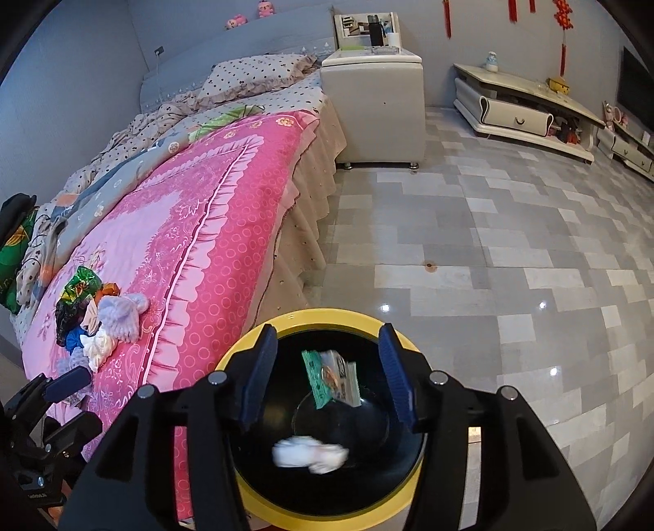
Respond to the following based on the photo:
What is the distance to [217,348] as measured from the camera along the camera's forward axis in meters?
0.280

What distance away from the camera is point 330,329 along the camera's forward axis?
30.1cm

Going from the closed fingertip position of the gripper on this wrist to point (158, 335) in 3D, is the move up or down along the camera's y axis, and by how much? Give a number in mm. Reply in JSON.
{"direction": "down", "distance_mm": 54}

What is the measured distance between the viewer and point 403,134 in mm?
1053

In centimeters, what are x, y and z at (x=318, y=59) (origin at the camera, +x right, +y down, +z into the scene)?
(-7.1, -145.8, 132.8)

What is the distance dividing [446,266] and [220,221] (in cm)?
75.6

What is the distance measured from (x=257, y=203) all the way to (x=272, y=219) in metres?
0.039

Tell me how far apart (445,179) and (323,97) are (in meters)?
0.715

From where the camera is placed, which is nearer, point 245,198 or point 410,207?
point 245,198

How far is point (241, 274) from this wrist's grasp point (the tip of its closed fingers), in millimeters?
248

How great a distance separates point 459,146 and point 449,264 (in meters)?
0.975

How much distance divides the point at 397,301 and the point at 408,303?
0.034 m

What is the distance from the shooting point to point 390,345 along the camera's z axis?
0.321 feet

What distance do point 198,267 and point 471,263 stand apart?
86.7cm

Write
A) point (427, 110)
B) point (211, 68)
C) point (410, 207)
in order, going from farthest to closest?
point (427, 110) → point (211, 68) → point (410, 207)

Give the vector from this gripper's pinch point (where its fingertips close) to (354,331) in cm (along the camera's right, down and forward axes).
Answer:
(3.0, 4.3, 16.3)

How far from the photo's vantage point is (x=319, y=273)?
0.907m

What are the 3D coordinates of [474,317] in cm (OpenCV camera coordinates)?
(47.3, 16.9, 70.1)

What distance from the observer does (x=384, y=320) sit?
76.0cm

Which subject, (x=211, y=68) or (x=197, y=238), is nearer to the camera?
(x=197, y=238)

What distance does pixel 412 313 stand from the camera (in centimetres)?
75.4

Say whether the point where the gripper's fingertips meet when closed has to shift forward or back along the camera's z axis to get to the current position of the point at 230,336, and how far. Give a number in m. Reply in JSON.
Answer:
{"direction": "forward", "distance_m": 0.175}

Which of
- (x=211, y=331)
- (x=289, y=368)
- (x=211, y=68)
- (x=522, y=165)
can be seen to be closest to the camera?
(x=211, y=331)

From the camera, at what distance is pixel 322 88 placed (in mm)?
925

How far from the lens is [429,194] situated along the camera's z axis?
1071 millimetres

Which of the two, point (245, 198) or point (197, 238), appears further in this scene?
point (245, 198)

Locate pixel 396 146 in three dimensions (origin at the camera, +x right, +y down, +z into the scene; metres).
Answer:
(0.339, -0.594, 1.123)
